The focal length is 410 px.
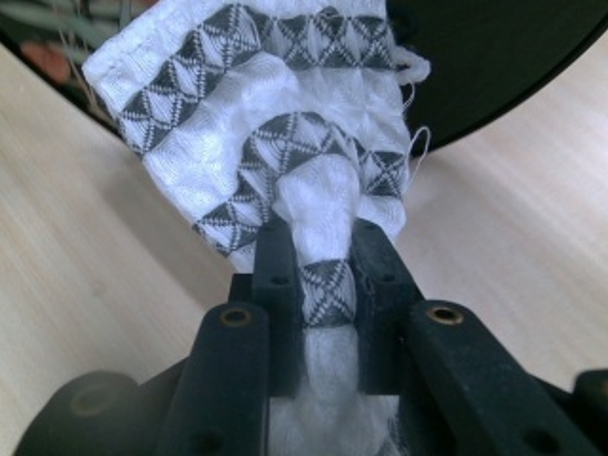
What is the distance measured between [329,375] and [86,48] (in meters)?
0.115

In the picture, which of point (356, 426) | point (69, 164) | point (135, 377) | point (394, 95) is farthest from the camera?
point (69, 164)

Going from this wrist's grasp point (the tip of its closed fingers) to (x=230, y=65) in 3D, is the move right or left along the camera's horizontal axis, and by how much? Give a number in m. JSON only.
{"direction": "left", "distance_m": 0.020}

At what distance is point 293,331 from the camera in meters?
0.075

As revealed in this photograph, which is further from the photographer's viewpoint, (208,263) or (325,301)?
(208,263)

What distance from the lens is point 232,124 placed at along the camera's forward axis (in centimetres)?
9.5

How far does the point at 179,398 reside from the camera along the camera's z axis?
0.052 m

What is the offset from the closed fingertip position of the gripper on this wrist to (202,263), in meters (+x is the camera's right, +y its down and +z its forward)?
(-0.042, 0.007, 0.045)

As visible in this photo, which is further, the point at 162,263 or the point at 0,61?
the point at 0,61

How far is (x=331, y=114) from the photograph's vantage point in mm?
104

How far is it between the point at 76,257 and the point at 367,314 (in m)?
0.125

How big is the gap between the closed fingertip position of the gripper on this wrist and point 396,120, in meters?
0.042

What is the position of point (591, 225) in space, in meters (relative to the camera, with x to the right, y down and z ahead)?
(0.121, -0.001, 0.181)

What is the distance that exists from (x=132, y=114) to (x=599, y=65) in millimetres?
226

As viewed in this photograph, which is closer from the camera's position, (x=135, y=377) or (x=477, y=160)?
(x=135, y=377)

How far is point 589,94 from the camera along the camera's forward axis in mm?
204

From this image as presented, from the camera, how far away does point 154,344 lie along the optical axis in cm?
14.6

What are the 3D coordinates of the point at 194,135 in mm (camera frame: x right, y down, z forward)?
(-25, -21, 95)

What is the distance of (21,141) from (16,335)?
0.264 ft

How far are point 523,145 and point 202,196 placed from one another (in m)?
0.158

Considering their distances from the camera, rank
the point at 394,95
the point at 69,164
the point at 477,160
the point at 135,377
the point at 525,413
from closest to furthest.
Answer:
the point at 525,413 → the point at 394,95 → the point at 135,377 → the point at 69,164 → the point at 477,160

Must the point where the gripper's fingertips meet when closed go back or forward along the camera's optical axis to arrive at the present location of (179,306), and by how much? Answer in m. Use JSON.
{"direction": "forward", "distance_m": 0.039}

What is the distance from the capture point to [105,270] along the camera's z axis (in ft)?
0.502

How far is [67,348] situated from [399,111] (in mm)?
137

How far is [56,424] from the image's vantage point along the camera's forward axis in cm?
5.0

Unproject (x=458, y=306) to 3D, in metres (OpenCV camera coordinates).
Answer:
(0.026, 0.013, 0.072)

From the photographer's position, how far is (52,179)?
162mm
